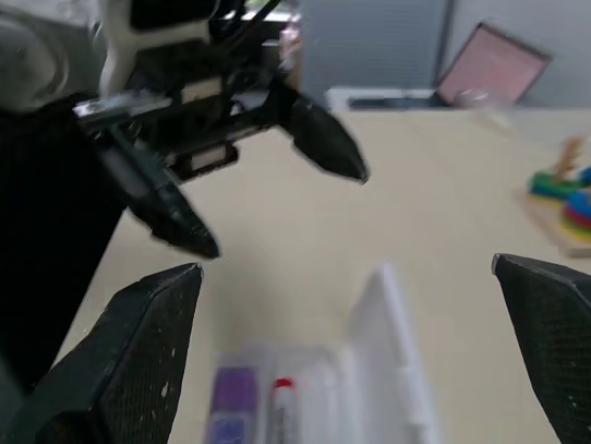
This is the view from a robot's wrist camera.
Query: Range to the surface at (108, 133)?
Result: In this image, the depth of the surface at (108, 133) is roughly 174 millimetres.
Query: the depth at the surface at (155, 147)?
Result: The range from the camera to the surface at (155, 147) is 194 millimetres.
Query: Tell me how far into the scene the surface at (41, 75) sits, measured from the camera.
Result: The surface at (41, 75) lies at roughly 242 millimetres from the camera.
